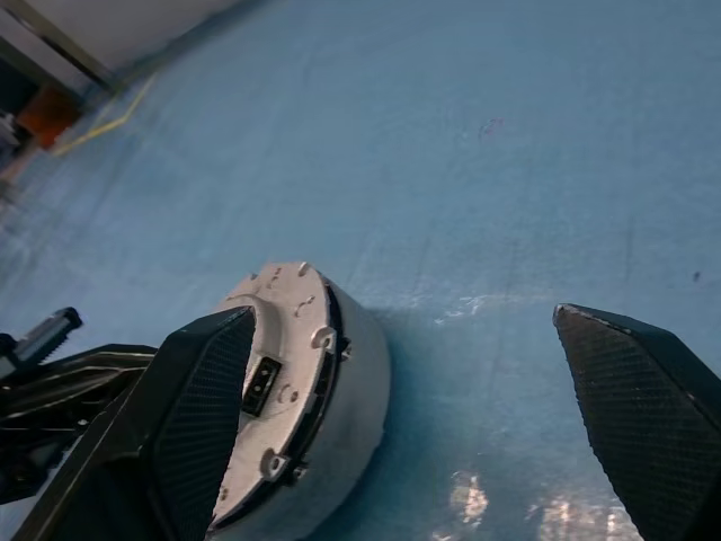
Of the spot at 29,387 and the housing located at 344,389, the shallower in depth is the housing located at 344,389.
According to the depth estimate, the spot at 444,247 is 19.7 cm from the camera.
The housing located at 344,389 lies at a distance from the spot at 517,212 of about 10.3 cm.
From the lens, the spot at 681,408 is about 6.4 cm away.
